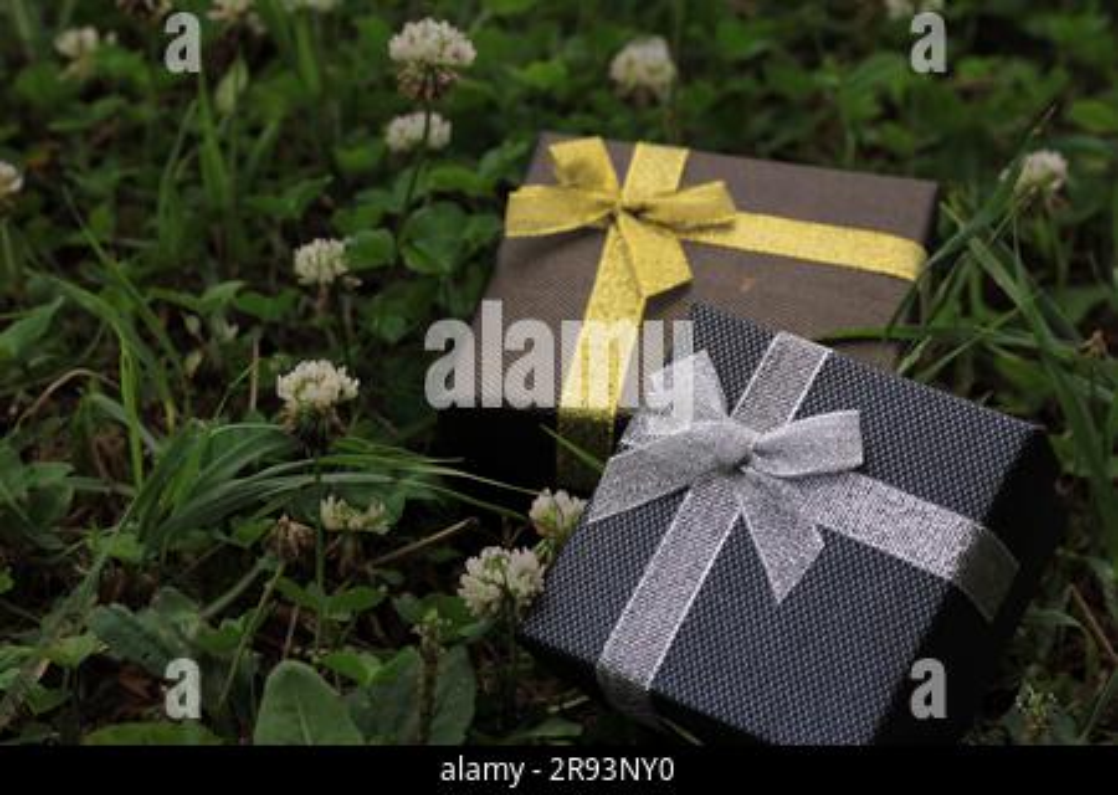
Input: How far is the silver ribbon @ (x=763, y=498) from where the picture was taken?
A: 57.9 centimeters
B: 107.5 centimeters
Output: A: 57.9 centimeters
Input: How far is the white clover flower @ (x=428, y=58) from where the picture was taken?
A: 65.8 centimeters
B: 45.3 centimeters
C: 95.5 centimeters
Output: A: 65.8 centimeters
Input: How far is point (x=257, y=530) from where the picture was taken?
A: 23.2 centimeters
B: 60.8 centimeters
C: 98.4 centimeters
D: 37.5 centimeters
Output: B: 60.8 centimeters
